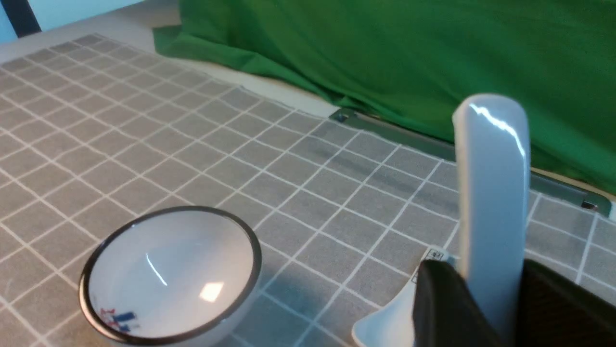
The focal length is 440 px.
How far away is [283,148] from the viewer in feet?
1.56

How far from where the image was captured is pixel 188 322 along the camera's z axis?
281mm

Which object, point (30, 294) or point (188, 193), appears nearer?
point (30, 294)

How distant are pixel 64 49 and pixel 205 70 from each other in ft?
0.79

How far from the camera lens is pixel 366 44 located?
498mm

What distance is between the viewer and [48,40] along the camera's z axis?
706 millimetres

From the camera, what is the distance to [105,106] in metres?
0.55

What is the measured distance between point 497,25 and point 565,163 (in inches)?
5.85

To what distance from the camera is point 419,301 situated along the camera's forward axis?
10.2cm

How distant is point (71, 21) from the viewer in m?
0.83

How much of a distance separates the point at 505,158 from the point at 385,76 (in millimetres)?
422

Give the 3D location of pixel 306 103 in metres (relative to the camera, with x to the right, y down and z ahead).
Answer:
(-0.013, -0.098, 0.549)

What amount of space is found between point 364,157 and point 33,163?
0.34m

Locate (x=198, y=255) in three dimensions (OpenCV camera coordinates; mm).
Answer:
(-88, 55, 325)

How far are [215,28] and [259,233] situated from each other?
1.240ft

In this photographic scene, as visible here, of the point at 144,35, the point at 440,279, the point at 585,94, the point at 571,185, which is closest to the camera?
the point at 440,279

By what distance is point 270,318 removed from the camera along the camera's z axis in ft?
1.03

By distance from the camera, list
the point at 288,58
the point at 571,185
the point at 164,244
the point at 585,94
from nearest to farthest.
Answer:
the point at 164,244, the point at 585,94, the point at 571,185, the point at 288,58

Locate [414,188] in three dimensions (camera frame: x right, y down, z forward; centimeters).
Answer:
(9.5, 0.6, 42.3)

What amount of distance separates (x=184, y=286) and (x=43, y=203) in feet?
0.64

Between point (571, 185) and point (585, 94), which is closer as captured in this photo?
point (585, 94)

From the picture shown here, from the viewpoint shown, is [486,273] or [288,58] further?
[288,58]

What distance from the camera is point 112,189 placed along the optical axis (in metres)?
0.42
